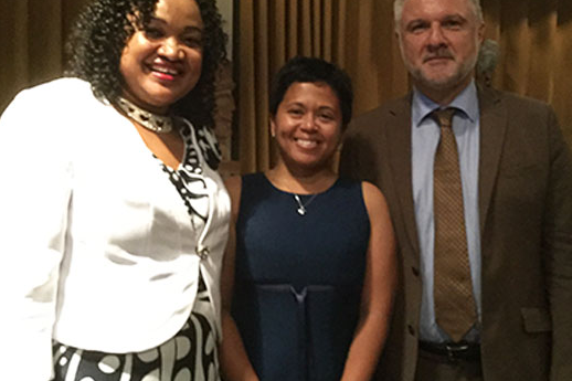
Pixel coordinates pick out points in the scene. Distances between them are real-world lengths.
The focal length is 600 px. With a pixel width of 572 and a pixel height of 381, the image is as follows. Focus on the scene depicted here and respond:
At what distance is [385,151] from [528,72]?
3.29 m

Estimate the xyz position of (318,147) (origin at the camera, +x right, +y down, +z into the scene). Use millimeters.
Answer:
(84, -111, 1528)

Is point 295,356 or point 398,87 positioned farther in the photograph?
point 398,87

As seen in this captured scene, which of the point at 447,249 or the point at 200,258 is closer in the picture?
the point at 200,258

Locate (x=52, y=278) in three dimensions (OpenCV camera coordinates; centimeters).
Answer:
(-41, 15, 105)

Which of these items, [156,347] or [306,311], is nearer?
[156,347]

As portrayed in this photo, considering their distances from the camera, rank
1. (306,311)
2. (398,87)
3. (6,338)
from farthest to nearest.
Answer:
(398,87) > (306,311) > (6,338)

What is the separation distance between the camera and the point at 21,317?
1.01 metres

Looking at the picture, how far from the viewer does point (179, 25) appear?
1.21 meters

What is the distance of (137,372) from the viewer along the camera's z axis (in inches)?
43.8

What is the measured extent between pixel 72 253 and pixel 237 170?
226 centimetres

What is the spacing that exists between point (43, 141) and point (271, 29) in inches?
100

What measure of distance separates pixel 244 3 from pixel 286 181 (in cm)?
200

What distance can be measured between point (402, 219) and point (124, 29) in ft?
2.72

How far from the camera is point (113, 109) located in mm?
1190

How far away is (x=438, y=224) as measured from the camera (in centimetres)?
154

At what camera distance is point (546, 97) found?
14.6 ft

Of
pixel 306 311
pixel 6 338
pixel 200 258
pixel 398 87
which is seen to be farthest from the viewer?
pixel 398 87

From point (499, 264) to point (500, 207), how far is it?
0.48 ft

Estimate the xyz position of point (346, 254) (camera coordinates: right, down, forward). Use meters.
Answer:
(0.15, 0.16, 1.48)

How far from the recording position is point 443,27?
162cm

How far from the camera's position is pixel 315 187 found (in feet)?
5.14

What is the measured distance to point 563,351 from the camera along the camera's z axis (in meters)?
1.54
